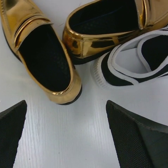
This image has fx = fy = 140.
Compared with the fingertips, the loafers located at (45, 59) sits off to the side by 3.1 centimetres to the left.
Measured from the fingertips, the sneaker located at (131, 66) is 16.5 centimetres away.
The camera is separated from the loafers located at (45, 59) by 21.1 centimetres.
